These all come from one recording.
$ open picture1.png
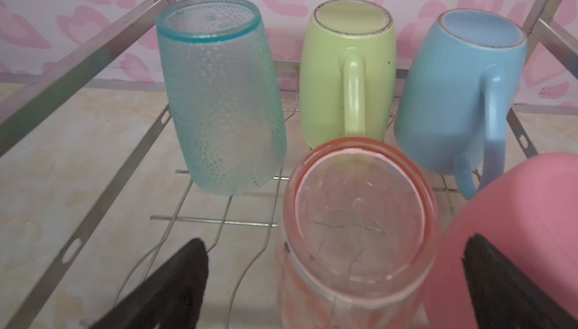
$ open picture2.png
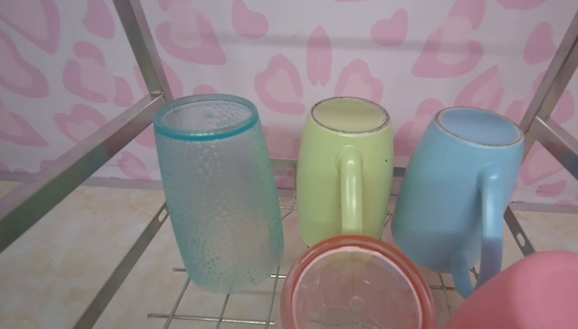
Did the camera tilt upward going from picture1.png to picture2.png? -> yes
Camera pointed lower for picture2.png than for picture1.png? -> no
